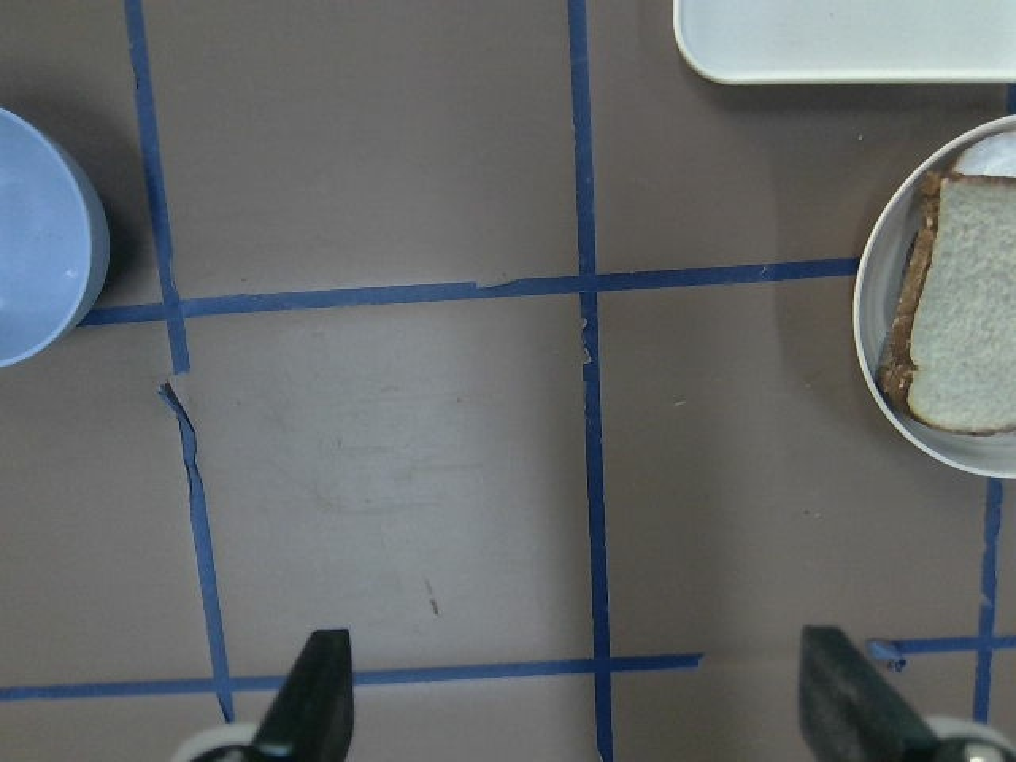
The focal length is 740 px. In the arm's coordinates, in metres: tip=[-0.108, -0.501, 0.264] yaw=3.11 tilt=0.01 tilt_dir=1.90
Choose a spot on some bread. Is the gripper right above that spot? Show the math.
Bread: pixel (946, 372)
Going straight down, the gripper lands at: (534, 422)
Offset right in the image ≈ 0.223 m
Offset up in the image ≈ 0.028 m
Image right, in the arm's axes = (cos(yaw), sin(yaw)) = (cos(3.11), sin(3.11)) = (-1.000, 0.032)
Image up, in the arm's axes = (-sin(yaw), cos(yaw)) = (-0.032, -1.000)
Move = offset right × image right + offset up × image up = 0.223 × (-1.000, 0.032) + 0.028 × (-0.032, -1.000) = (-0.224, -0.021) m
New position = tip + move = (-0.108, -0.501) + (-0.224, -0.021) = (-0.332, -0.522) m
Distance to move = √((-0.224)² + (-0.021)²) = 0.225 m
Lined up (within 0.02 m)? 0.225 ≥ 0.02, so no
